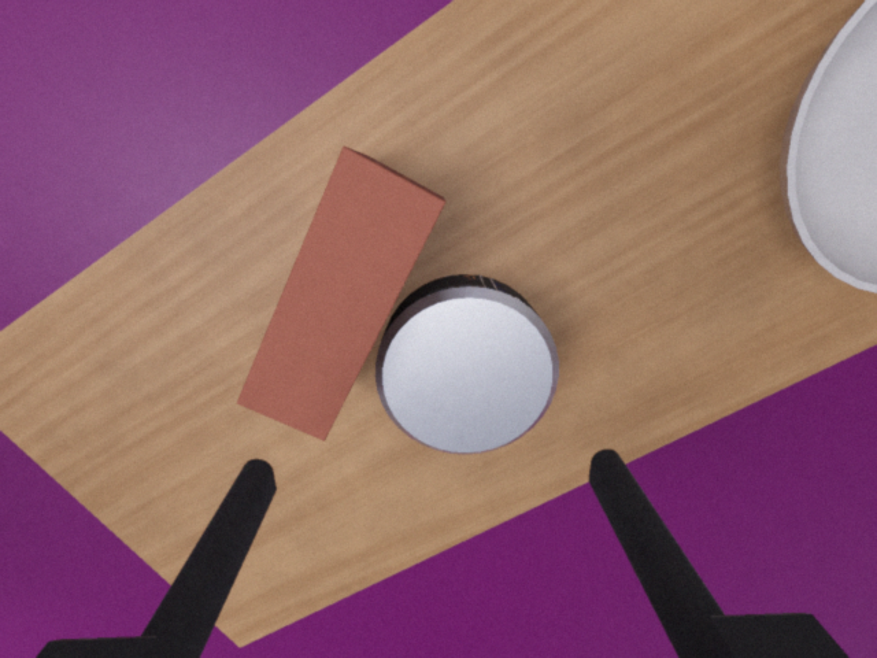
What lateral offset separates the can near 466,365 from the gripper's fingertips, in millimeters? 16 right
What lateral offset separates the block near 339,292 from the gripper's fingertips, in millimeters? 34 left
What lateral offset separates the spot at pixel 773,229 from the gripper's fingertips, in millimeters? 166 right
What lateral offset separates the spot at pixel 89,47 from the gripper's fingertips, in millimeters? 144 left
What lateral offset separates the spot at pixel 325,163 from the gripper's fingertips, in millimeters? 48 left
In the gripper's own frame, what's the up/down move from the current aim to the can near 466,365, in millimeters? 7 up
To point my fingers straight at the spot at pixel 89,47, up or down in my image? up
